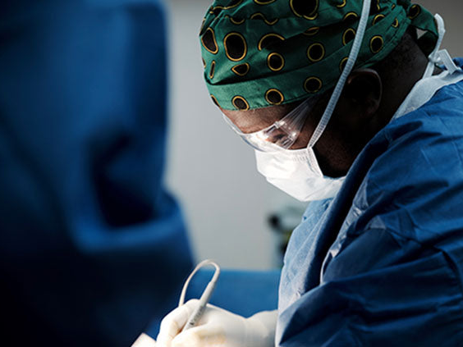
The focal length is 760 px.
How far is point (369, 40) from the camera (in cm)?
98.1
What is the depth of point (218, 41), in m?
0.984
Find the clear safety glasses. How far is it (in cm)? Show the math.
Location: (279, 129)
Edge pixels: (248, 143), (319, 98)
Size in pixels = √((319 - 248)² + (143 - 98)²) = 84 px
Physical size ≈ 11.5 cm
Depth = focal length · physical size / size in pixels = 760 · 11.5 / 84 = 104.0 cm
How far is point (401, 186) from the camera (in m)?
0.886
